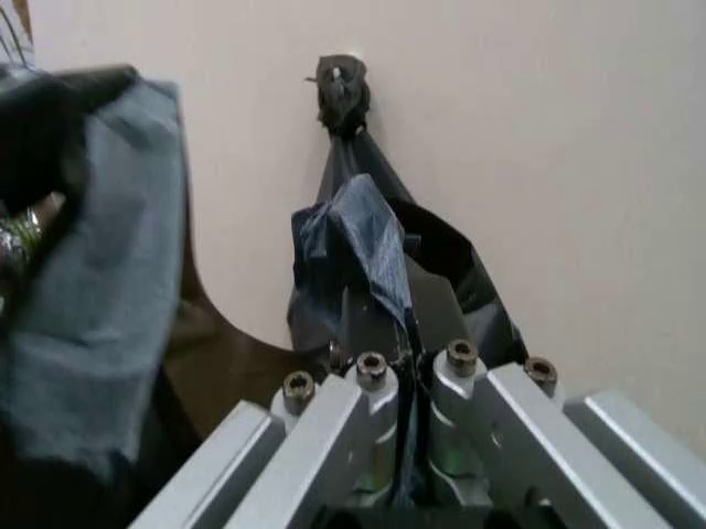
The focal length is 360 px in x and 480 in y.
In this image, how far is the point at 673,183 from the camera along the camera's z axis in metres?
0.358

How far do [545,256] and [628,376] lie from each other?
4.74 inches

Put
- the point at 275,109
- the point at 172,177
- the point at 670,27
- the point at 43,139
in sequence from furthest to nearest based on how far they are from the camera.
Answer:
the point at 275,109, the point at 670,27, the point at 172,177, the point at 43,139

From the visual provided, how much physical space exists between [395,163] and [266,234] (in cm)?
19.1

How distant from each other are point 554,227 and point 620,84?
12.6 cm

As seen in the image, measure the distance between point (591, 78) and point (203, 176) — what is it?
0.501 metres

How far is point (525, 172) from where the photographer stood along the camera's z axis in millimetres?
400

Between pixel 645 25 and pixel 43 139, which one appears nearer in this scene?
pixel 43 139

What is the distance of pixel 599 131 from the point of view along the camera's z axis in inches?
14.87

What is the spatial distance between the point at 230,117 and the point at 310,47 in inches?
5.46

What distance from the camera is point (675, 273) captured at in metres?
0.356

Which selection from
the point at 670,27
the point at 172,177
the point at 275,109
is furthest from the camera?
the point at 275,109

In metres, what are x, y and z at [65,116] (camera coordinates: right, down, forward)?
(-0.093, -0.037, 0.117)

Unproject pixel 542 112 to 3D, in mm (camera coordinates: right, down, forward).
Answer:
(211, -127, 395)

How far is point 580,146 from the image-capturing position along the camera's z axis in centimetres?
38.3

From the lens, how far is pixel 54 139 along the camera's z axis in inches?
4.53

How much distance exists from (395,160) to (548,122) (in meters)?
0.171

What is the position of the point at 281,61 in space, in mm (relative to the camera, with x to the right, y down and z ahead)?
(-93, -211, 493)

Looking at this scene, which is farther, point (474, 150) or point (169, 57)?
point (169, 57)

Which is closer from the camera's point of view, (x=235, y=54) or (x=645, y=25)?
(x=645, y=25)

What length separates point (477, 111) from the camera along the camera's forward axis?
41.6cm

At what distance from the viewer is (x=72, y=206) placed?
0.404ft

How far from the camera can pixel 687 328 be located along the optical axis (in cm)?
35.3
